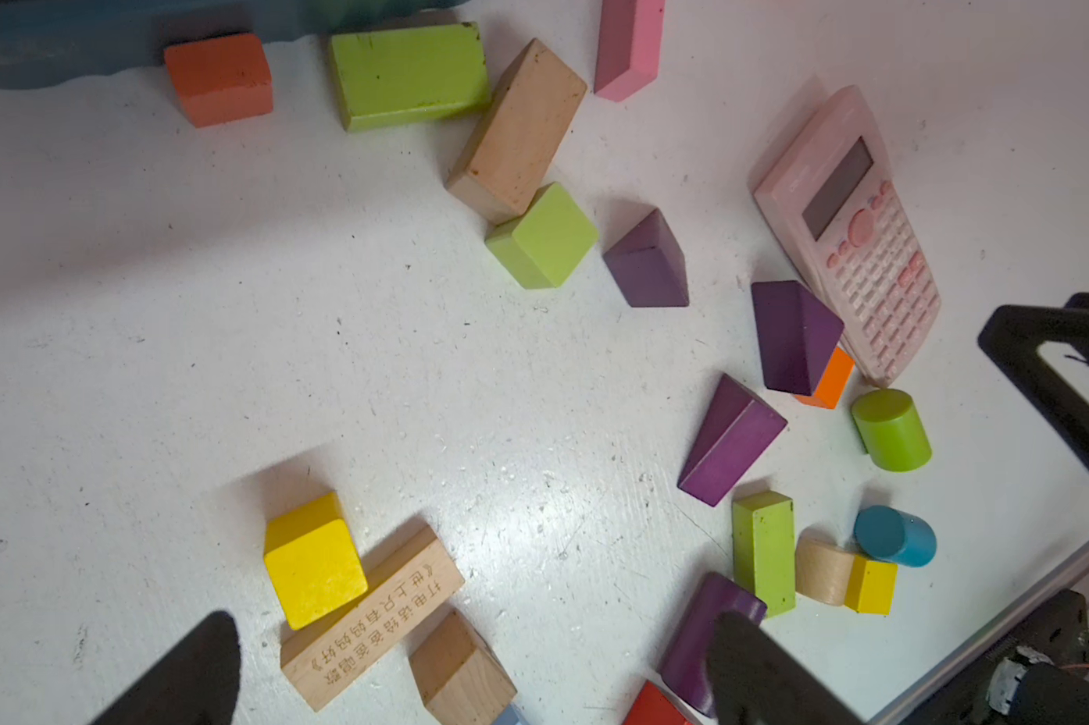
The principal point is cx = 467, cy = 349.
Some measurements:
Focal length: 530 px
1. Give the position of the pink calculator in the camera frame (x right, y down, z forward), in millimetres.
188, -76, 278
